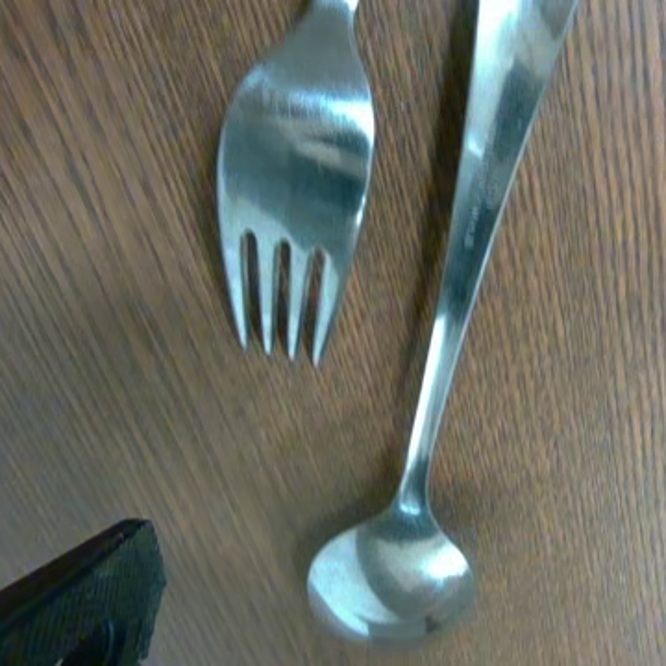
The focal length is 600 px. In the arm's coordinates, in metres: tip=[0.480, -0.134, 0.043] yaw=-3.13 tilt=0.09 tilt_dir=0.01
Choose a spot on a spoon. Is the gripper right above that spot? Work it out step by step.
Spoon: pixel (437, 370)
Going straight down, the gripper lands at: (431, 398)
Gap right in the picture: about 0.002 m
Gap up in the picture: about 0.007 m
Picture right, in the arm's axes = (cos(yaw), sin(yaw)) = (cos(-3.13), sin(-3.13)) = (-1.000, -0.012)
Picture up, in the arm's axes = (-sin(yaw), cos(yaw)) = (0.012, -1.000)
Move = gap right * picture right + gap up * picture up = 0.002 * (-1.000, -0.012) + 0.007 * (0.012, -1.000) = (-0.002, -0.007) m
Target = tip + move = (0.480, -0.134) + (-0.002, -0.007) = (0.478, -0.141) m
Length of the move = sqrt((-0.002)^2 + (-0.007)^2) = 0.007 m
Lined up (within 0.02 m)? 0.007 < 0.02, so yes
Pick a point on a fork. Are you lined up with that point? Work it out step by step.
Fork: pixel (295, 176)
Going straight down, the gripper lands at: (431, 398)
Gap right in the picture: about -0.023 m
Gap up in the picture: about 0.052 m
Picture right, in the arm's axes = (cos(yaw), sin(yaw)) = (cos(-3.13), sin(-3.13)) = (-1.000, -0.012)
Picture up, in the arm's axes = (-sin(yaw), cos(yaw)) = (0.012, -1.000)
Move = gap right * picture right + gap up * picture up = -0.023 * (-1.000, -0.012) + 0.052 * (0.012, -1.000) = (0.024, -0.052) m
Target = tip + move = (0.480, -0.134) + (0.024, -0.052) = (0.504, -0.186) m
Length of the move = sqrt(0.024^2 + (-0.052)^2) = 0.057 m
Lined up (within 0.02 m)? 0.057 >= 0.02, so no
